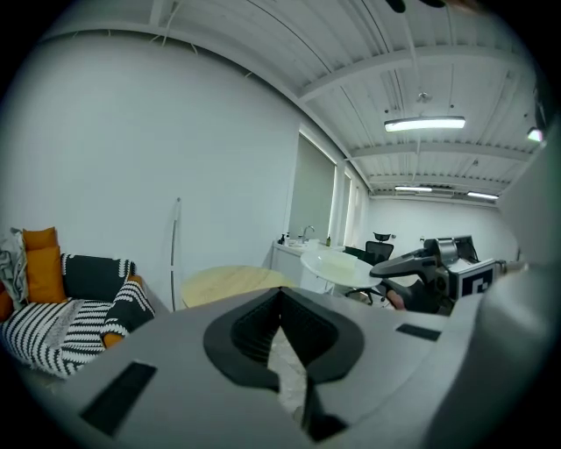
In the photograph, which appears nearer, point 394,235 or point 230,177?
point 230,177

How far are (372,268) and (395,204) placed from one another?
5328 mm

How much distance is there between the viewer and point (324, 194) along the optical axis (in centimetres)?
243.3

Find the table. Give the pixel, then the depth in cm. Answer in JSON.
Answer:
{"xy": [231, 283], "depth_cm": 63.1}

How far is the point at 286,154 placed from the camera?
1.513 m

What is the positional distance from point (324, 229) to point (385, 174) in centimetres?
287.4

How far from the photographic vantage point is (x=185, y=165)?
832 millimetres

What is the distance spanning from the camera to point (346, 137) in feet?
7.103

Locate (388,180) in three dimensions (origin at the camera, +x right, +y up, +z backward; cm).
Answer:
(327.5, 133.0, -324.6)

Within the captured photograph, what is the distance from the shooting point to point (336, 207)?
2.734m

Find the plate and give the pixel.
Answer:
[337, 265]

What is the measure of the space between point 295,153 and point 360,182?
10.002 feet

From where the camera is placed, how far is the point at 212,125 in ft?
2.964

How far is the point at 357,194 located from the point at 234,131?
390.8 centimetres

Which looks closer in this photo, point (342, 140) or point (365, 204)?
point (342, 140)

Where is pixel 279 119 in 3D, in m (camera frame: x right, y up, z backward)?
(-0.016, 1.275, -1.370)

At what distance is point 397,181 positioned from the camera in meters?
3.066

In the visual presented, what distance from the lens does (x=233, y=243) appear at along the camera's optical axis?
1.194 meters

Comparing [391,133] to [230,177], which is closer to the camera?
[230,177]
